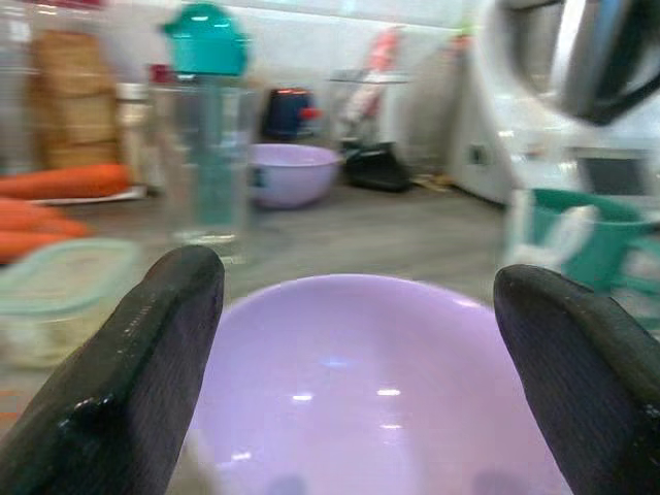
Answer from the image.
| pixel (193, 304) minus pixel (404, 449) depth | -11.0 centimeters |
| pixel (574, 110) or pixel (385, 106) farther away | pixel (385, 106) |
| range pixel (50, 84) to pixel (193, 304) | 55.1 centimeters |
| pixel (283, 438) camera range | 17.9 centimeters |
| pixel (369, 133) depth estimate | 65.9 centimeters |
